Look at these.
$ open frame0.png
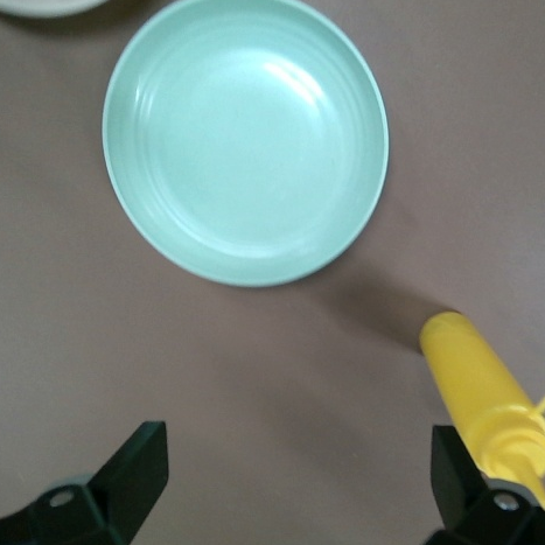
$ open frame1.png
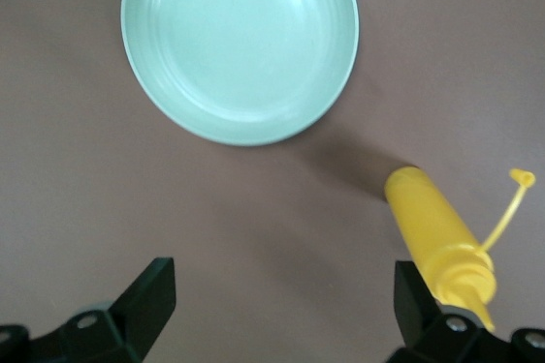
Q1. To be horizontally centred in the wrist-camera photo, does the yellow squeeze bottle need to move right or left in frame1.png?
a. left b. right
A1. a.

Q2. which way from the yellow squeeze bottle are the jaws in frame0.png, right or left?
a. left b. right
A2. a.

